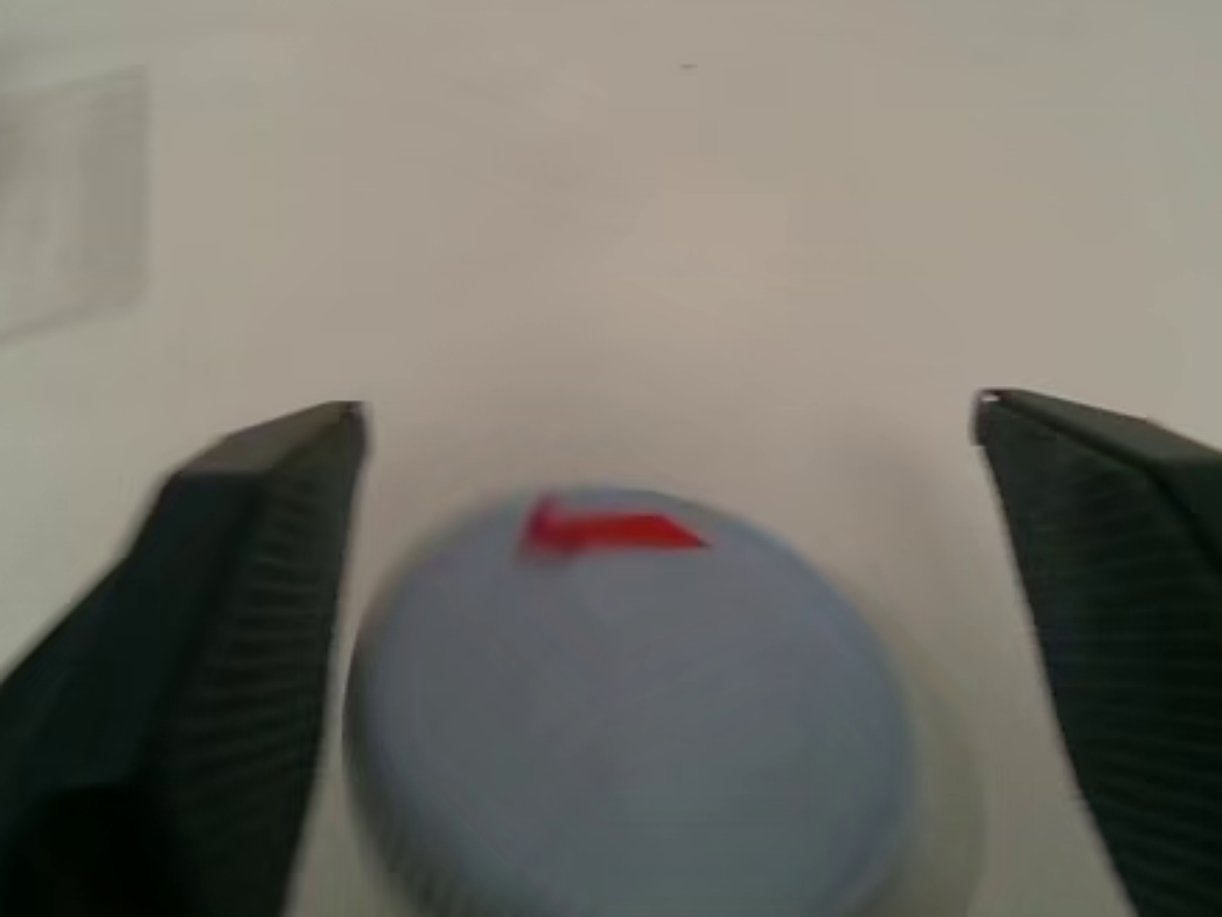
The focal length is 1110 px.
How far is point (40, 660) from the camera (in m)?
0.063
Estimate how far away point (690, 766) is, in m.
0.078
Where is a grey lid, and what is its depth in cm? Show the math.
Pixel: (632, 741)
Edge pixels: (371, 614), (898, 864)
Apparent size = sqrt((898 - 371)**2 + (864 - 614)**2) = 583 px
True size ~ 4.5 cm
Depth = focal length * true size / apparent size = 1110 * 4.5 / 583 = 8.6 cm
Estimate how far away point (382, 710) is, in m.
0.084
